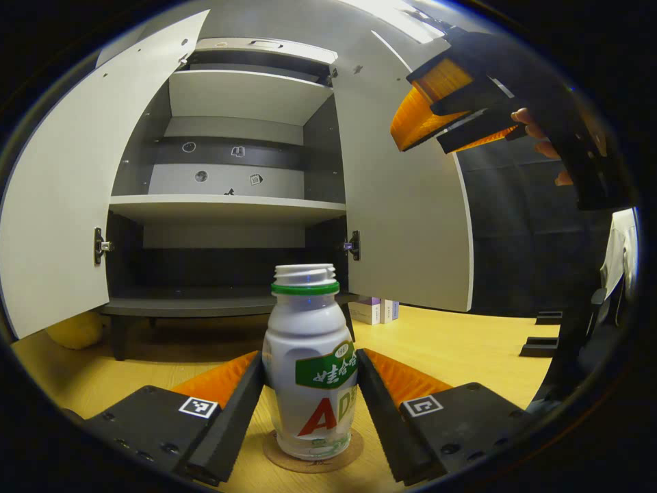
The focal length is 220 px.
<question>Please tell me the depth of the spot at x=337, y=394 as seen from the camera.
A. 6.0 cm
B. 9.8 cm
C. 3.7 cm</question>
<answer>B</answer>
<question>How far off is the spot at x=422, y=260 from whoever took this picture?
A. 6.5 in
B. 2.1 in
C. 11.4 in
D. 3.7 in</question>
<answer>C</answer>
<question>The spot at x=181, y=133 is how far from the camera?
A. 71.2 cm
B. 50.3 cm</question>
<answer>B</answer>
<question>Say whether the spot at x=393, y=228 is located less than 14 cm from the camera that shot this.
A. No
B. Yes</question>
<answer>A</answer>
